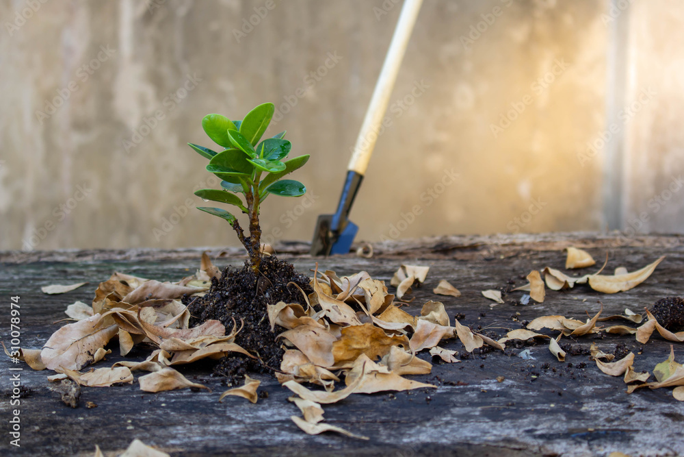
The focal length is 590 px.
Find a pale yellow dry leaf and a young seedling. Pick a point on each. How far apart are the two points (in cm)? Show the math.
Pale yellow dry leaf: pixel (377, 378), depth ~ 29.4 cm
Young seedling: pixel (248, 171), depth ~ 32.3 cm
Difference in the image plane ~ 12.6 cm
Depth difference = 32.3 - 29.4 = 2.9 cm
Straight-line distance = sqrt(difference in the image plane**2 + depth difference**2) = sqrt(12.6**2 + 2.9**2) = 12.9 cm
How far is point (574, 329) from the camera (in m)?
0.36
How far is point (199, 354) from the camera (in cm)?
31.0
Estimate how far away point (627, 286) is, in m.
0.46
